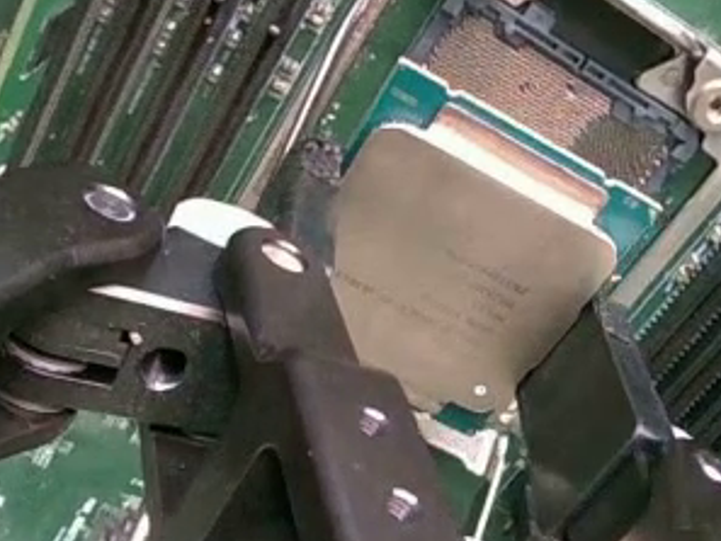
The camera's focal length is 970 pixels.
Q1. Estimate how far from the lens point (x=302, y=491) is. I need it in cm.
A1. 7.7 centimetres.

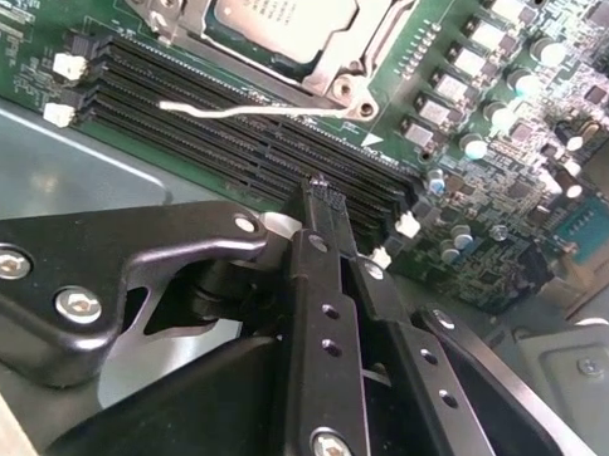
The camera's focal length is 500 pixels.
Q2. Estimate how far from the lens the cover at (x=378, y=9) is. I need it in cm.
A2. 17.0 centimetres.

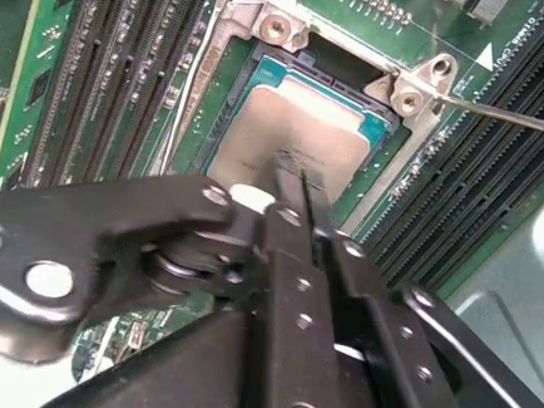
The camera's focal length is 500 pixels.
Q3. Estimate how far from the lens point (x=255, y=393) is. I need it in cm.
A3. 6.9 centimetres.

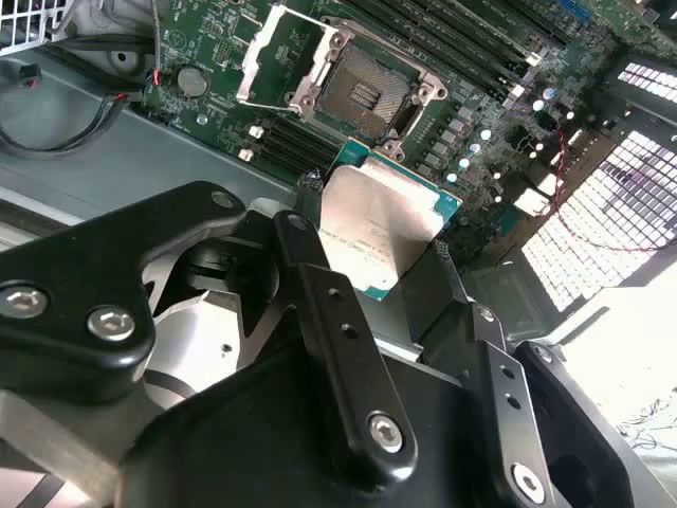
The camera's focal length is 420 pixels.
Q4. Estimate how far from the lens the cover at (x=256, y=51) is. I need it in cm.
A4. 24.0 centimetres.

